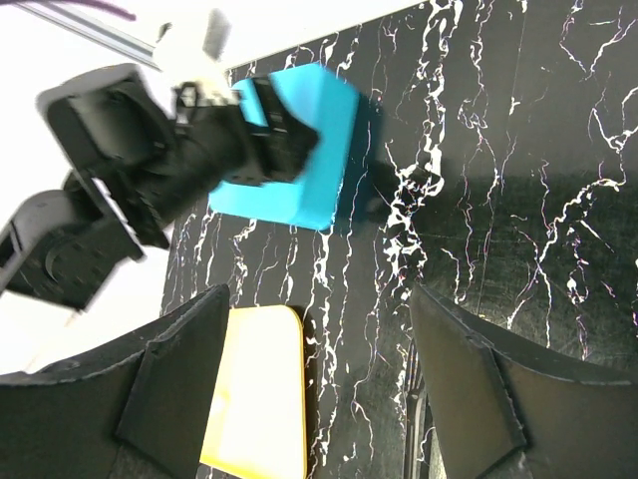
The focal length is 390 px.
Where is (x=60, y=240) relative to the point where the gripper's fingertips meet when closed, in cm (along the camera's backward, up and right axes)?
(-10.5, 2.1, -17.1)

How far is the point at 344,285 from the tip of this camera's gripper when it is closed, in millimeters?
304

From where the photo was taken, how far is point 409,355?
1.263ft

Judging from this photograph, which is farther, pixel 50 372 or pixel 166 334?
pixel 166 334

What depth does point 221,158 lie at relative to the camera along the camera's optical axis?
1.089 ft

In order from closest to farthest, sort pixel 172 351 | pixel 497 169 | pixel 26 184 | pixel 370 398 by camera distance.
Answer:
pixel 172 351 → pixel 497 169 → pixel 370 398 → pixel 26 184

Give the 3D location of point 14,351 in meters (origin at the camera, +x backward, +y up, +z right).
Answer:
(-0.265, -0.074, -0.212)

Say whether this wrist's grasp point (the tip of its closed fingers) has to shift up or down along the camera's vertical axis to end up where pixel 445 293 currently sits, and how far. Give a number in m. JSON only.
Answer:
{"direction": "down", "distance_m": 0.028}

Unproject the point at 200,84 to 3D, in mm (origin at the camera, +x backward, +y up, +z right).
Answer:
(-326, 134, -103)

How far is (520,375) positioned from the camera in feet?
0.221

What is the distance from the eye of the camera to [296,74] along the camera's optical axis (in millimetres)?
446

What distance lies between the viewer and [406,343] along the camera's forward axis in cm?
38.9

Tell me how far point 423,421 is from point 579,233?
0.708 feet

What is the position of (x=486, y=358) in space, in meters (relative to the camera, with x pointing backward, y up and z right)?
(-0.081, -0.024, 0.034)

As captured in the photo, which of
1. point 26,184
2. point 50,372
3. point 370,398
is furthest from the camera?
point 26,184

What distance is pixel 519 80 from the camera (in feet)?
1.133

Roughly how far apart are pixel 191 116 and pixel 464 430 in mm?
327

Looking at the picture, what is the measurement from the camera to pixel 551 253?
31.2 cm

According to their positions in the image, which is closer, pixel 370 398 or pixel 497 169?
pixel 497 169

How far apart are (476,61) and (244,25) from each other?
1.262 feet

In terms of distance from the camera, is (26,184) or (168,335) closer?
(168,335)

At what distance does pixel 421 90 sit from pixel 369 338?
0.271 metres

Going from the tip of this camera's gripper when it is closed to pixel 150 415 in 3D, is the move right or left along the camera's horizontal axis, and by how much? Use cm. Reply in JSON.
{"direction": "left", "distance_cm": 3.5}

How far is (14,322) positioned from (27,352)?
0.029 m

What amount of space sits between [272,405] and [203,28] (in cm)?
42.7

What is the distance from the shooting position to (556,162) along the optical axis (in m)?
0.318

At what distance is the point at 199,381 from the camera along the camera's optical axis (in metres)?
0.113
